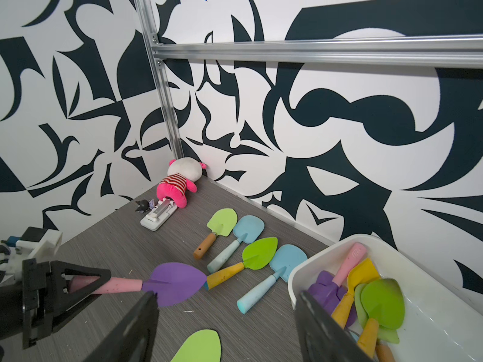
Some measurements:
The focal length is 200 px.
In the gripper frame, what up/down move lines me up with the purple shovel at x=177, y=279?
Down by 21.5cm.
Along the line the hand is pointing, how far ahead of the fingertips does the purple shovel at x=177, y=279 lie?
18.8cm.
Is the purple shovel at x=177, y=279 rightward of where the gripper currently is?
No.
